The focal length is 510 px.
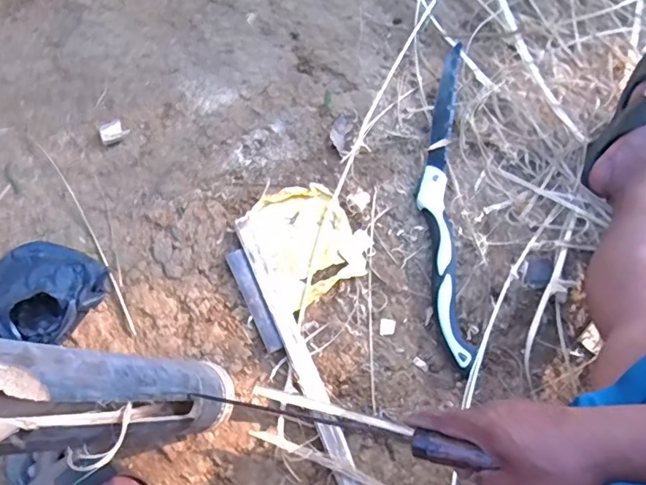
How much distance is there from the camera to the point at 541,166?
891 millimetres

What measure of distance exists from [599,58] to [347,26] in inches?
19.36

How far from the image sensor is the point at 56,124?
35.65 inches

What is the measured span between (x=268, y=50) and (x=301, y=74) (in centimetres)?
8.5

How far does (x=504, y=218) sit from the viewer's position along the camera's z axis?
33.70 inches

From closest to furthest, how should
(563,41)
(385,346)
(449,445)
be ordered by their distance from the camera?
1. (449,445)
2. (385,346)
3. (563,41)

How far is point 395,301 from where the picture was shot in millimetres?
789

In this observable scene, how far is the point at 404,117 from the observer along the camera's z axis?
36.96 inches

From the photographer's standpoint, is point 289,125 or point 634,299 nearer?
point 634,299

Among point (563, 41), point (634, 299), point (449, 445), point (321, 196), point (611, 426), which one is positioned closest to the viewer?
point (611, 426)

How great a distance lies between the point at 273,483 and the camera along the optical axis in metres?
0.674

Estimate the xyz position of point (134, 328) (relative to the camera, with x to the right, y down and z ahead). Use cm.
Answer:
(-27.8, 12.7, 74.6)

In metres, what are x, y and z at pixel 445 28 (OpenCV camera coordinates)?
(0.249, -0.434, 1.048)

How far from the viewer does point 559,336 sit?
0.774 meters

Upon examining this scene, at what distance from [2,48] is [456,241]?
0.922 metres

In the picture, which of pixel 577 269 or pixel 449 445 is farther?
pixel 577 269

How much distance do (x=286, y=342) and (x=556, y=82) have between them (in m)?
0.691

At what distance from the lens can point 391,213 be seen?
2.788 ft

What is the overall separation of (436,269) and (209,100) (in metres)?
0.504

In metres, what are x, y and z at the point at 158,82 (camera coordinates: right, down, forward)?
(-0.305, -0.295, 0.936)

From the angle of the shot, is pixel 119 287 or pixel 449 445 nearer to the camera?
pixel 449 445

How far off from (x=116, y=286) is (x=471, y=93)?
700mm

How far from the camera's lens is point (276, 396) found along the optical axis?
69.8 centimetres
